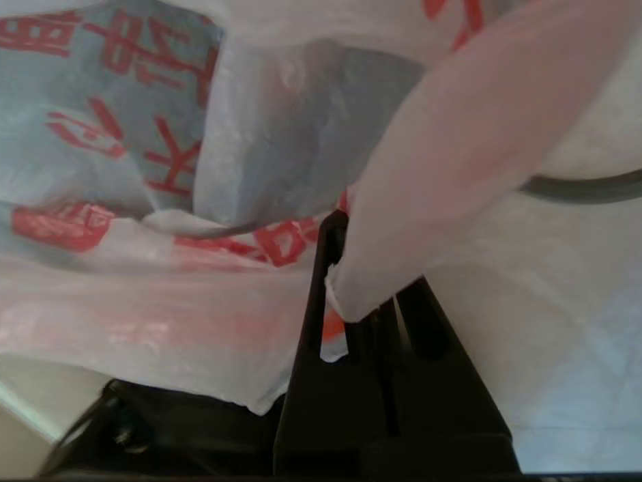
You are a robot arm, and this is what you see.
Q1. How far does the camera sit from the point at (510, 259)? I need it in meters. Use a full sentence.
A1. The distance between the lens and the point at (510, 259) is 0.425 m.

Q2. Is distance camera to the point at (492, 237) smaller than 0.65 m?
A2. yes

Q3. Please tell me whether the point at (619, 382) or the point at (550, 265) is farther from the camera. Use a full sentence.
A3. Between the point at (619, 382) and the point at (550, 265), the more distant from the lens is the point at (619, 382).

Q4. Tell me the distance between the camera and the point at (600, 400). I need it in meters. Use a full sentence.
A4. Seen from the camera, the point at (600, 400) lies at a depth of 0.525 m.

Q5. What is the distance between the camera and the point at (582, 319)? I need it in meters. Use a full sentence.
A5. From the viewpoint of this photo, the point at (582, 319) is 0.455 m away.

